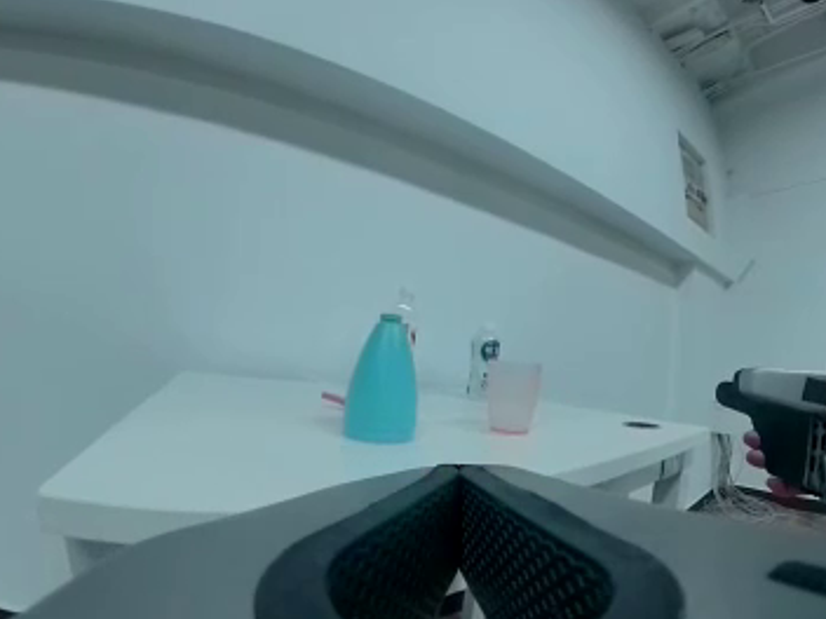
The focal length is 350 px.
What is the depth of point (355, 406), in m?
0.355
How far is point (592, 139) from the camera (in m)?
1.263
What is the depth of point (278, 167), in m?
0.796
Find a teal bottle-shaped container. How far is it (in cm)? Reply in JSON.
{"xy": [378, 383], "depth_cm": 36.3}
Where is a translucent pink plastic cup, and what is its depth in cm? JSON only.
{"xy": [512, 397], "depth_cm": 45.9}
